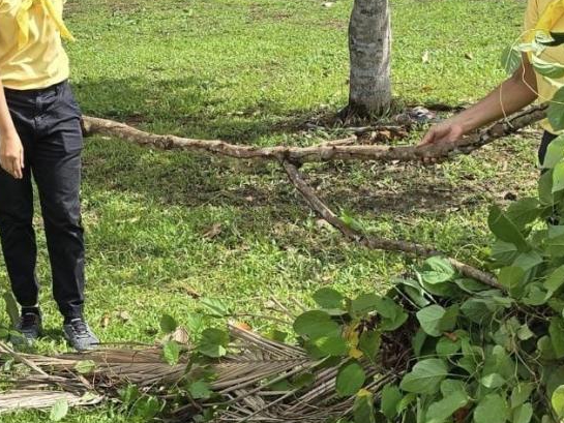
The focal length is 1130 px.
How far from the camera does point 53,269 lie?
450 cm

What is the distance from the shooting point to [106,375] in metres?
4.07

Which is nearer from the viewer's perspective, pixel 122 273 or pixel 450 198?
pixel 122 273

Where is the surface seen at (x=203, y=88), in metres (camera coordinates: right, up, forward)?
(-0.67, 1.04, 9.54)

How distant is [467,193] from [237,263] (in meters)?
1.66

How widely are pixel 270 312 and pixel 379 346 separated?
1.69m

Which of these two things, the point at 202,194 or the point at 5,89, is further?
the point at 202,194

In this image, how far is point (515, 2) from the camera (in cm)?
1378

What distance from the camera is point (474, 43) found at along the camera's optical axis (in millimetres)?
11026

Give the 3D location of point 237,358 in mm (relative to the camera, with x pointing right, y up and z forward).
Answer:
(-153, -498, 3855)

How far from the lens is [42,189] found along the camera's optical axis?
14.4 feet

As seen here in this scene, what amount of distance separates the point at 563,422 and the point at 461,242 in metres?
2.50

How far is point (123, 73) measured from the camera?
33.8ft

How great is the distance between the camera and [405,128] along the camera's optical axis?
4.00m

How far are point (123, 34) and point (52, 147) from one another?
8.50 metres

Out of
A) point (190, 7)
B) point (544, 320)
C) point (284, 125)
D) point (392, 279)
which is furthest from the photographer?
point (190, 7)

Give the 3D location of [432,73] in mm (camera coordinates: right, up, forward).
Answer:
(1245, 1154, 9605)

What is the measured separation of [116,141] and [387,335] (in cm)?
489

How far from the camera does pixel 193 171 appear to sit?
23.4 feet

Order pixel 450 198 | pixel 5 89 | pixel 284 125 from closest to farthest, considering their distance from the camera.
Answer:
pixel 5 89 < pixel 450 198 < pixel 284 125

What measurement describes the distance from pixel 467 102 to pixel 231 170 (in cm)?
228

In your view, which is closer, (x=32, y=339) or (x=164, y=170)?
(x=32, y=339)

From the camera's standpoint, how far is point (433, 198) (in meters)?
6.55
